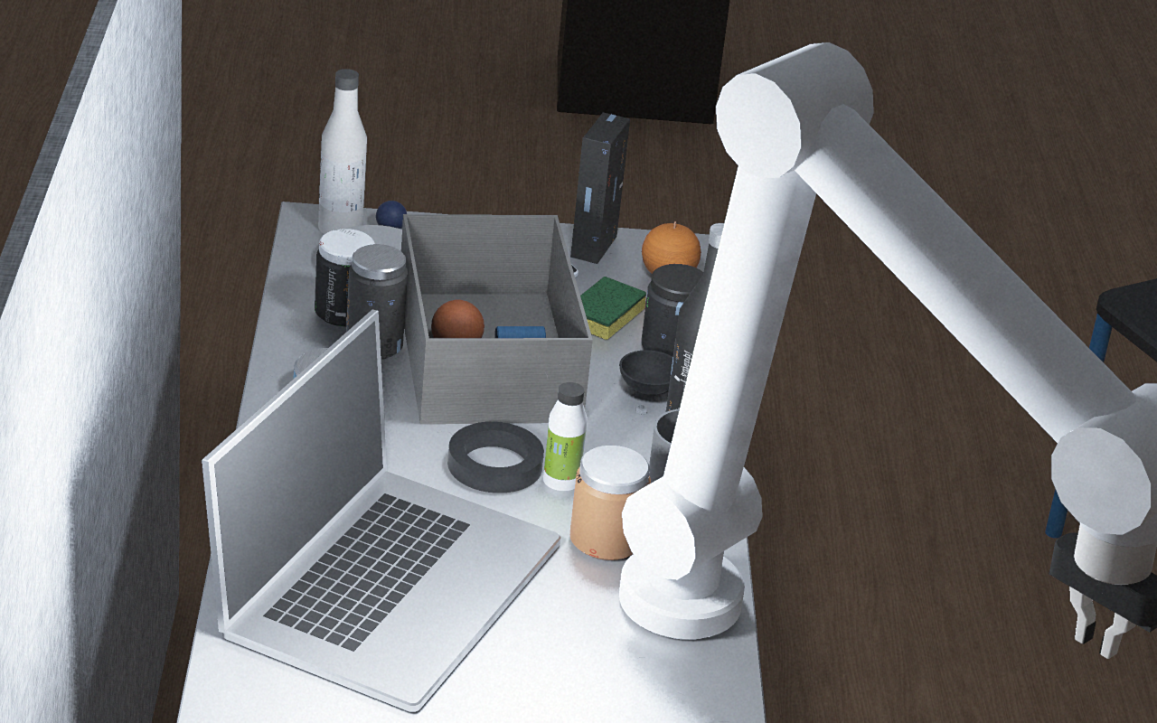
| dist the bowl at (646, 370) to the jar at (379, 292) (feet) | 1 |
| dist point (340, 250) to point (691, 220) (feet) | 6 |
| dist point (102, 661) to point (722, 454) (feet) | 3 |
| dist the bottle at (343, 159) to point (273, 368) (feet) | 1 |
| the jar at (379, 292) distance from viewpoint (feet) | 10 |
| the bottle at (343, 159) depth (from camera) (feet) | 11 |
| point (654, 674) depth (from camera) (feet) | 9 |
